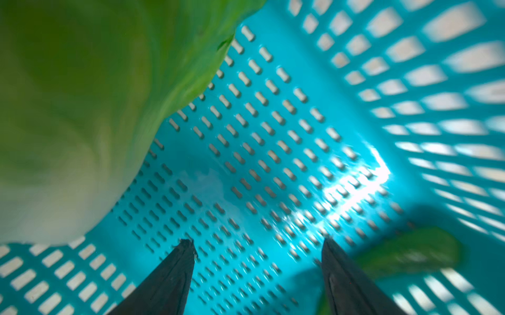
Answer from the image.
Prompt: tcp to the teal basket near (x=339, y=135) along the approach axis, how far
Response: Approximately 1.5 inches

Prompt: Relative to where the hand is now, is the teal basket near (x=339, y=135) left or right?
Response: Right

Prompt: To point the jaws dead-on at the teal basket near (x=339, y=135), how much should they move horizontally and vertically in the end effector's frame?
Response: Right 2.1 inches, up 1.8 inches

